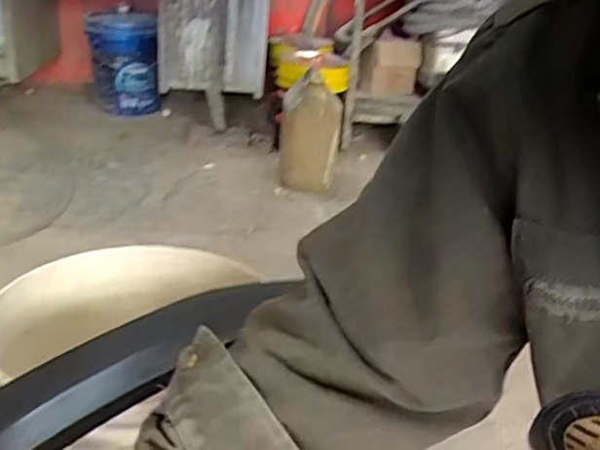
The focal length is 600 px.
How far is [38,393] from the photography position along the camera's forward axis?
0.493m

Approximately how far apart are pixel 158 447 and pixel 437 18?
178.2 cm

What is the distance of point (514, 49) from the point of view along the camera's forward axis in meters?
0.267

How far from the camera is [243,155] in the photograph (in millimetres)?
2049

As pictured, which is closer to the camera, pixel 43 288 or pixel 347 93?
pixel 43 288

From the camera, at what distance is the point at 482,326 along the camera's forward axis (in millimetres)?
307

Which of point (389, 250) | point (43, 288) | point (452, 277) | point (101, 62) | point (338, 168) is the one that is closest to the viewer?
point (452, 277)

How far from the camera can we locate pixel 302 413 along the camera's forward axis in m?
0.350

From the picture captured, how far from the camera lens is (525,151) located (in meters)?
0.258

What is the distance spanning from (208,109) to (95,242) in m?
0.727

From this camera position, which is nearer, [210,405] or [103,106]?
[210,405]

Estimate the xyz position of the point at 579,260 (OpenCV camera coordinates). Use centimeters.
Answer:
(12.3, 1.6, 26.3)

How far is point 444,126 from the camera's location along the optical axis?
0.281 metres

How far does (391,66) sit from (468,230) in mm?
1934

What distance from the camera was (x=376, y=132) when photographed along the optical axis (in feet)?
6.988

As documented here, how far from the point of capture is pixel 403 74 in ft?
7.303

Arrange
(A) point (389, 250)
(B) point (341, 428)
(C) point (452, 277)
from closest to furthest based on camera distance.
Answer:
1. (C) point (452, 277)
2. (A) point (389, 250)
3. (B) point (341, 428)

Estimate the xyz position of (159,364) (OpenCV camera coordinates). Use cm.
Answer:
(-11.7, 11.6, 49.6)

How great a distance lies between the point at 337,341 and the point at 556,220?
146mm

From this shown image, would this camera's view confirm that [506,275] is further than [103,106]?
No

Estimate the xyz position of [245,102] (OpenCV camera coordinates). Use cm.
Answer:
(-18.6, -42.0, 204.8)

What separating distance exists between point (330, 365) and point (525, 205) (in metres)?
0.154

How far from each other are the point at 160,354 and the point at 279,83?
1.586 m
